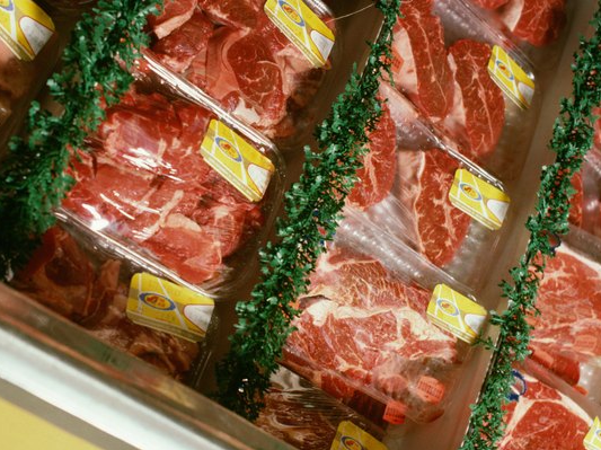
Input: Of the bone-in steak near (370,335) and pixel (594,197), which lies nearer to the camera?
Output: The bone-in steak near (370,335) is the nearer one.
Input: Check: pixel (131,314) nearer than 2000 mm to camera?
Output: yes
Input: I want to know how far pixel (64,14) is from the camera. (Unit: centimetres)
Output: It's about 95.0 cm away.
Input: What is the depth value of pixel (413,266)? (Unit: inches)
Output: The camera is 44.0 in from pixel (413,266).
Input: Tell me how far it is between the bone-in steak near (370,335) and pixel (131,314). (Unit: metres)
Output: Roughly 0.298 m.
